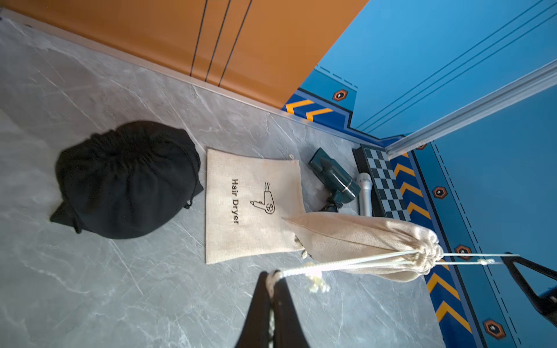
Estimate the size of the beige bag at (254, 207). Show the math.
Real size ≈ 20.4 cm
Opposite edges: (254, 254), (255, 158)
Size in pixels = √((255 - 254)² + (254 - 158)²) = 96 px
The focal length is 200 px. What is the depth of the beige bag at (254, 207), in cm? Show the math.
Distance = focal length × real size / size in pixels = 200 × 20.4 / 96 = 42.5 cm
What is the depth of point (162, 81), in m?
0.43
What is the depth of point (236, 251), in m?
0.38
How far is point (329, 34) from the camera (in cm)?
43.1
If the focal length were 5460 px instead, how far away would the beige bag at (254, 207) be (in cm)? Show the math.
Distance = focal length × real size / size in pixels = 5460 × 20.4 / 96 = 1160.2 cm
